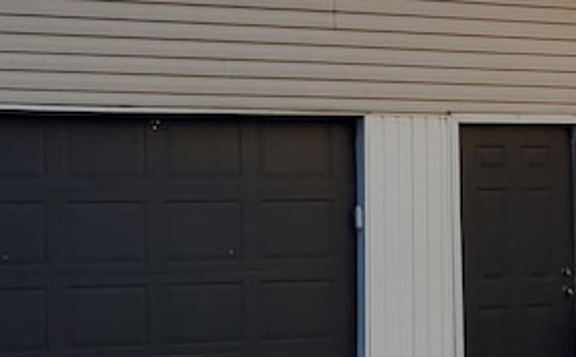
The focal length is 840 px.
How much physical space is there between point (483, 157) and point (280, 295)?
1.76m

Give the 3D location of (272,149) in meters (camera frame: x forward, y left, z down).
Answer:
(5.75, 0.10, -0.20)

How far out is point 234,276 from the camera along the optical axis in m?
5.62

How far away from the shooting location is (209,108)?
5.50 m

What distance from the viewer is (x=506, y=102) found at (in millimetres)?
5955

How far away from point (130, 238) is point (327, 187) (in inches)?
54.5

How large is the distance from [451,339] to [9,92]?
11.0ft

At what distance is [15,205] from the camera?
5342 millimetres

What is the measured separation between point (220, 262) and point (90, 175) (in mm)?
1024

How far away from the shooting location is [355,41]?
18.9 ft

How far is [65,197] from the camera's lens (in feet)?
17.8

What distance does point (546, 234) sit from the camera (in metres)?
6.03

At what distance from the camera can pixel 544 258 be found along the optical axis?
6012mm

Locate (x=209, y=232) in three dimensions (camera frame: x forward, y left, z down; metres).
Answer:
(5.61, 0.52, 0.36)

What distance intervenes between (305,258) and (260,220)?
41cm

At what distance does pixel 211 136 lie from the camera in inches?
223

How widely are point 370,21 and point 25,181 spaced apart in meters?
2.53

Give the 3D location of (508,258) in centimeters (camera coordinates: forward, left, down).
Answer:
(595, -158, 58)
